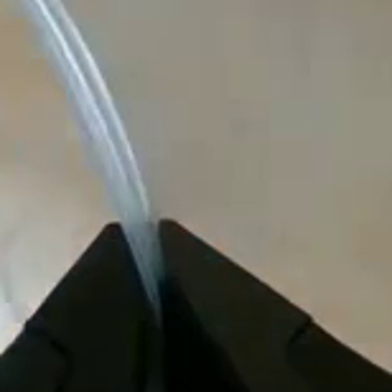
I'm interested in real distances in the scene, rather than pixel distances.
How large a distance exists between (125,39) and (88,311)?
271 mm

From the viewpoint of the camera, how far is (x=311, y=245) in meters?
0.333

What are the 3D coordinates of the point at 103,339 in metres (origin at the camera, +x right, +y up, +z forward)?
(-0.008, -0.012, 0.072)

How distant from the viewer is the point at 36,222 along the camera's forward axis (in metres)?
0.389

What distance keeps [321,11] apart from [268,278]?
4.34 inches

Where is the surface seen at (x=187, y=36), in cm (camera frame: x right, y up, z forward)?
(-0.4, 6.3, 32.6)

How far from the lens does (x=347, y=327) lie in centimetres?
33.8

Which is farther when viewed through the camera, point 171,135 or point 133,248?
point 171,135

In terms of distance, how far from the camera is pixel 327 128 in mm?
314

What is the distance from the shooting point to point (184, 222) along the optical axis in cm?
35.4

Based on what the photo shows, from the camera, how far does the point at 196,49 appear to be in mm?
325

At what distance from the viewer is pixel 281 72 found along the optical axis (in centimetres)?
31.5

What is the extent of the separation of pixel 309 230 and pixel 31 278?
0.144 m

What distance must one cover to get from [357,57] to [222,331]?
240mm

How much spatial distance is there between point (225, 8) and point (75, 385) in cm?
26.7

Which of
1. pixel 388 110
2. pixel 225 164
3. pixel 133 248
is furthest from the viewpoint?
pixel 225 164

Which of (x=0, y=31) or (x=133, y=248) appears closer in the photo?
(x=133, y=248)

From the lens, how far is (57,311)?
0.077 metres

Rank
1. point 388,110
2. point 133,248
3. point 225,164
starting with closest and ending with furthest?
point 133,248 → point 388,110 → point 225,164

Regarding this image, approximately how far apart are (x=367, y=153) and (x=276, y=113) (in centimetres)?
3.6

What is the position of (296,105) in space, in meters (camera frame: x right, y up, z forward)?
(0.037, 0.034, 0.317)

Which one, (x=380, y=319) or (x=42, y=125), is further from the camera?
(x=42, y=125)

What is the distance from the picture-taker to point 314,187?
32.4 centimetres
